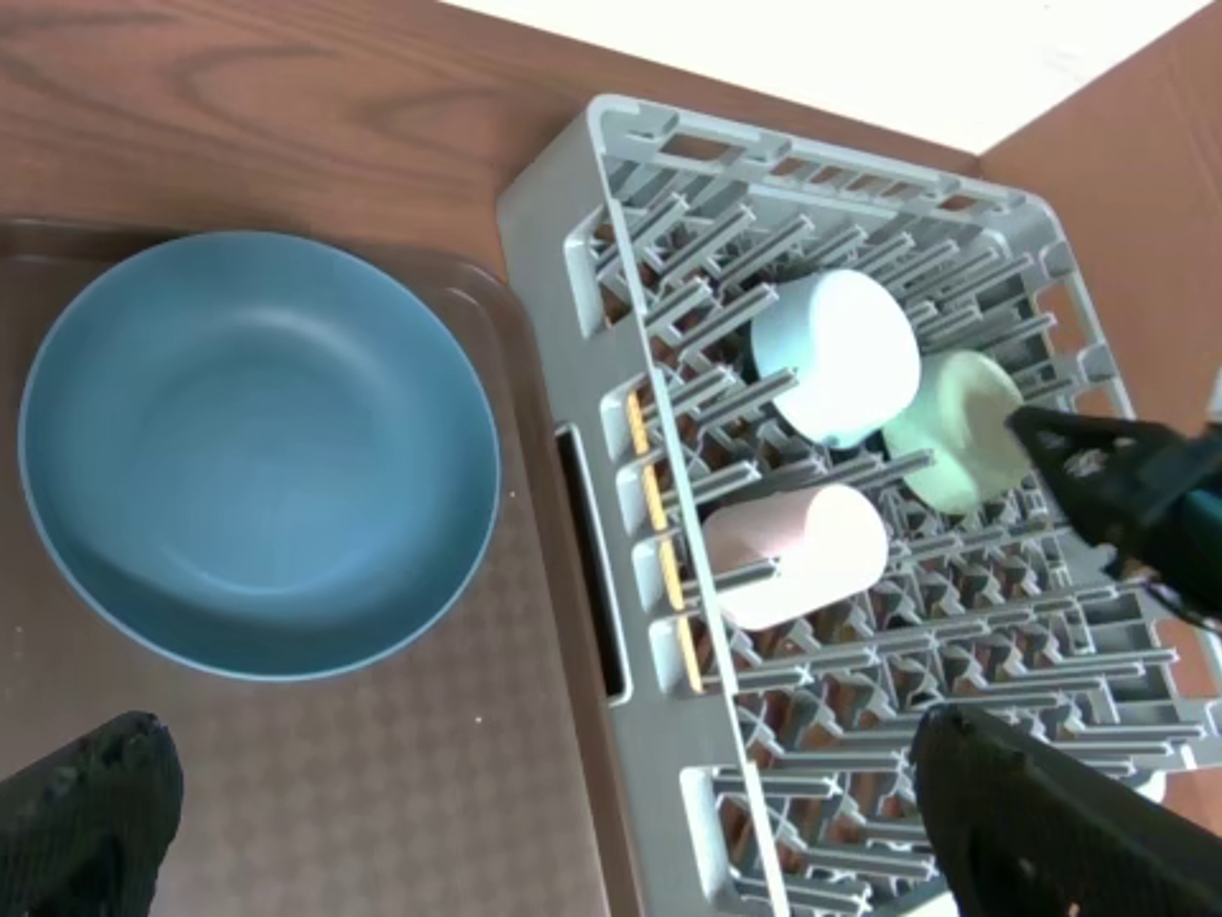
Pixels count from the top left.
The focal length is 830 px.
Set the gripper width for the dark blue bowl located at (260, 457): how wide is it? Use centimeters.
20.0 centimeters
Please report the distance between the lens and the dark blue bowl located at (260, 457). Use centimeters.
39.6 centimeters
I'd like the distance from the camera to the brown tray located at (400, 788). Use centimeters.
38.4 centimeters
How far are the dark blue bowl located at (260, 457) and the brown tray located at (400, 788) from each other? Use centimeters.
16.9 centimeters
